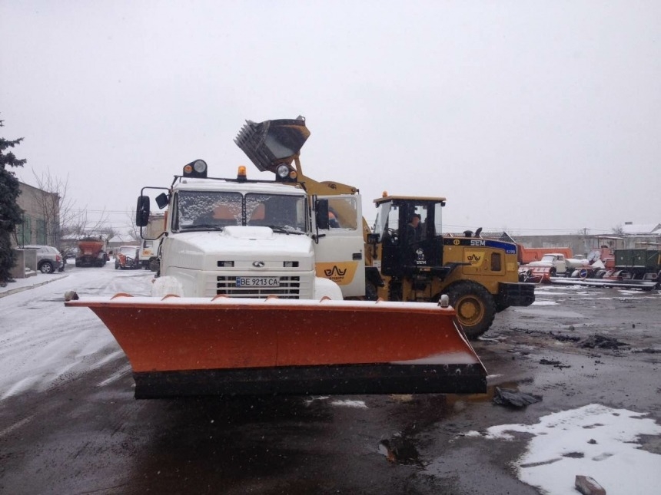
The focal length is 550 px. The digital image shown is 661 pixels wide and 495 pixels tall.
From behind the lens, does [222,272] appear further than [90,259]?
No

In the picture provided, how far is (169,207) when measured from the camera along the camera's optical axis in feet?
22.0

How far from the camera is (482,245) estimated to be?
32.9ft

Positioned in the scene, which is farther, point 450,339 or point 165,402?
point 165,402

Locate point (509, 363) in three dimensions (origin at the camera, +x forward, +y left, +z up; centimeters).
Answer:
(789, -257, -166)

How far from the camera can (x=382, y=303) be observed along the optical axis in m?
4.21

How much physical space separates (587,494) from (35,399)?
5247mm

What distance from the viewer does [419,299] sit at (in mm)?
9969

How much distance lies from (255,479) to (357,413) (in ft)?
5.77

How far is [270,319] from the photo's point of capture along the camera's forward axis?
13.9 feet

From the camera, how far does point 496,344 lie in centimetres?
948

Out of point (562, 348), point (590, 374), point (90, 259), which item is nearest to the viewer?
point (590, 374)

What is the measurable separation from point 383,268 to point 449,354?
5.48m

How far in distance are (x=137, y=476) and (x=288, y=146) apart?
21.7ft

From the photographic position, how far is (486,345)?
30.7 feet

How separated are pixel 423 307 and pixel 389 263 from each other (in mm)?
5653

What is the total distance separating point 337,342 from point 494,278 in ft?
20.7

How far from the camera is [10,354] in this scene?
7.96 m

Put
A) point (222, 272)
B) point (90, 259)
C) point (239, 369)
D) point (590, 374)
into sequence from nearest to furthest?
1. point (239, 369)
2. point (222, 272)
3. point (590, 374)
4. point (90, 259)

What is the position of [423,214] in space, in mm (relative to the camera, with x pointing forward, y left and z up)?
(9859, -1658, 592)

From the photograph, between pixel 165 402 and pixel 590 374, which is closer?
pixel 165 402

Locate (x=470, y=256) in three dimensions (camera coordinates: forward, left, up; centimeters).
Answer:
(1000, -253, -17)

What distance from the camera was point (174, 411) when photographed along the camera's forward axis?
539 centimetres
